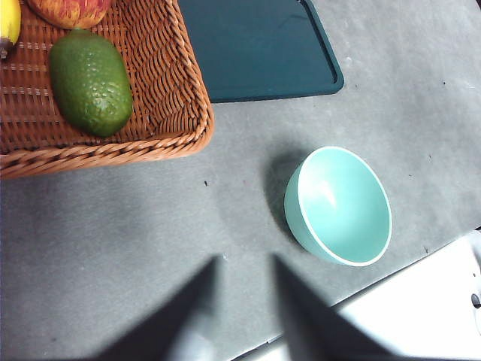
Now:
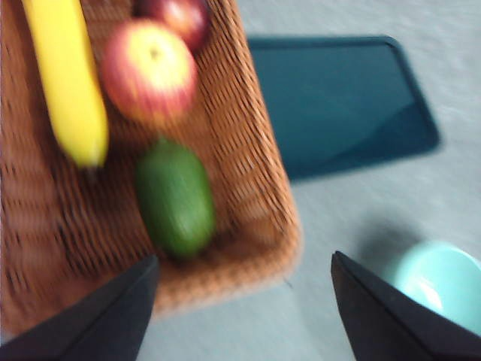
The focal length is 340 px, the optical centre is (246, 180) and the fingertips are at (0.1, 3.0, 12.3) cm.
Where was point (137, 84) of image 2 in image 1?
out of view
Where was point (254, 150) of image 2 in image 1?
[171, 51]
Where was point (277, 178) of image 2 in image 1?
[194, 74]
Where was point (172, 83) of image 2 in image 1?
out of view
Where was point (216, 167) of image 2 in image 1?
[134, 73]
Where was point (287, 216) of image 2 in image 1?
[201, 104]
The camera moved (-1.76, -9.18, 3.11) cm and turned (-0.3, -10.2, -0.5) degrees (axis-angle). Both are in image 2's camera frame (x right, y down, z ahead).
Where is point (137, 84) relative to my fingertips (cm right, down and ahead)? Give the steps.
In image 1: out of view, so can't triangulate
Estimated depth ≈ 24.0 cm
Right of the camera = (x − centre x) × depth / focal length = (137 − 246) × 24.0 / 340 = -7.7 cm
Down from the camera = (y − centre y) × depth / focal length = (84 − 180) × 24.0 / 340 = -6.8 cm
From the fingertips = (right, down, depth) − fingertips = (-7.7, -6.8, 24.0) − (0.1, 3.0, 12.3) = (-7.8, -9.8, 11.7) cm
Between the fingers? no
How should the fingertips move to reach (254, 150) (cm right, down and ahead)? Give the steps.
In image 1: (171, 51)
Lens distortion: small
With the camera's turn undone = (171, 51) rotated by (0.3, 10.2, 0.5) degrees = (234, 52)
Shift in y = 52 − 150 = -98 px
Pixels from centre = 52 − 180 = -128 px
Depth = (focal length × move down − pixels from centre × move ahead) / shift = (340 × (-9.18) − (-128) × 3.11) / (-98) = (-3121.2 − (-398.08)) / (-98) = -2723.12 / (-98) = 27.8 cm
Right of the camera = (x − centre x) × depth / focal length = (254 − 246) × 27.8 / 340 = 0.7 cm
Down from the camera = (y − centre y) × depth / focal length = (150 − 180) × 27.8 / 340 = -2.5 cm
From the fingertips = (right, down, depth) − fingertips = (0.7, -2.5, 27.8) − (0.1, 3.0, 12.3) = (0.6, -5.5, 15.5) cm
Between the fingers? no
